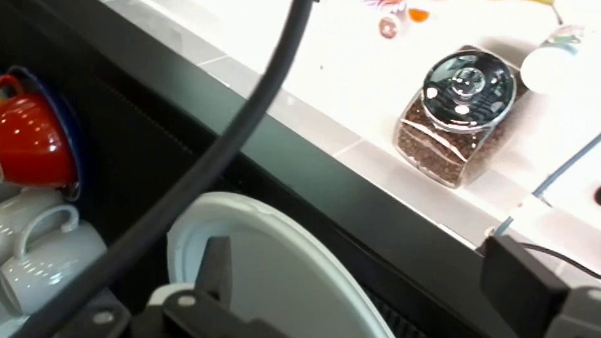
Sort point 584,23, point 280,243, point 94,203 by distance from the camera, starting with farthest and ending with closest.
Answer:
point 584,23
point 94,203
point 280,243

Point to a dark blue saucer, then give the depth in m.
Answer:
[70, 135], 0.406 m

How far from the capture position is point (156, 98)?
318 millimetres

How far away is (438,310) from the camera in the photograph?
0.220 meters

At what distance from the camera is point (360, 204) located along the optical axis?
261mm

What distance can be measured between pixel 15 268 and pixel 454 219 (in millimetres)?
645

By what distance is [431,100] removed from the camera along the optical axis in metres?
0.731

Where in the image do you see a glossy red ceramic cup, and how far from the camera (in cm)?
(28, 145), 40.6 cm

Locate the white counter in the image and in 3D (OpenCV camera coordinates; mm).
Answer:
(351, 58), at (107, -232, 1011)

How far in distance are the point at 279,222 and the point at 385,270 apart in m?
0.061

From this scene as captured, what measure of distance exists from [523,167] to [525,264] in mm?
804

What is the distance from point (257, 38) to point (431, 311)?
3.359 feet

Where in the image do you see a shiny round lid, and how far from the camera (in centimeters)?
(469, 94), 70.6 centimeters

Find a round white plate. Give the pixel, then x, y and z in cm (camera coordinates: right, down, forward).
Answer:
(300, 282), at (0.0, 6.3, 25.6)

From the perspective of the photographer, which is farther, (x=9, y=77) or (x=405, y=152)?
(x=405, y=152)

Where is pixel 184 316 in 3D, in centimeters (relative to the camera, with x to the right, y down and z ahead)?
(-2.7, 3.4, 10.5)

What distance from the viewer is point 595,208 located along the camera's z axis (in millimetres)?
814

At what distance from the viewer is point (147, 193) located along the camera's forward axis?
390 millimetres

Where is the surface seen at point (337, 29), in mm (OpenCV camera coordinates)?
(75, -292, 1008)

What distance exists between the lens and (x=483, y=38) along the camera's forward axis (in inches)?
32.60

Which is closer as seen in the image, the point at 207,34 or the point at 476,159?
the point at 476,159

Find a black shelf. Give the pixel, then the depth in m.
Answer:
[121,135], 0.379 m

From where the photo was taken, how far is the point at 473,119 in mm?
703
